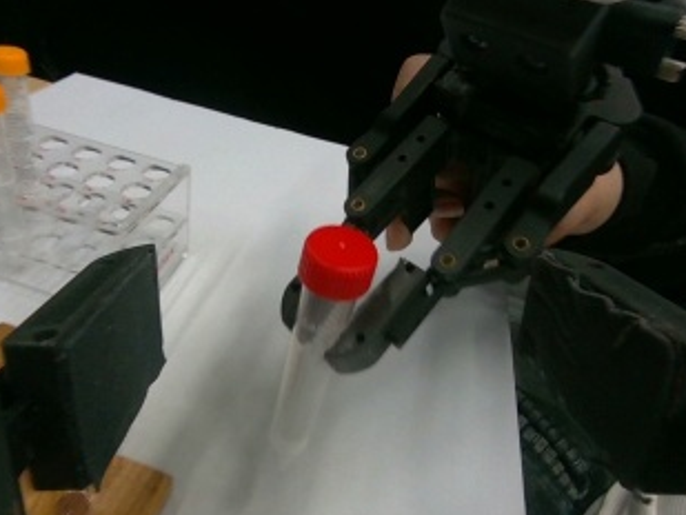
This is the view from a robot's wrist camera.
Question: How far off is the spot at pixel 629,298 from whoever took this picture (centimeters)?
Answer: 7.5

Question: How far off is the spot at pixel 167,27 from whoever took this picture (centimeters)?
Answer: 105.7

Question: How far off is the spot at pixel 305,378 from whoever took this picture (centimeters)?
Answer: 15.9

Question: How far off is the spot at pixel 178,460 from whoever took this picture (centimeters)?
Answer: 22.6

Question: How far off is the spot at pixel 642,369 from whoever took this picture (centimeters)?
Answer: 7.0

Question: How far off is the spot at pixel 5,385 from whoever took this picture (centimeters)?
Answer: 6.5

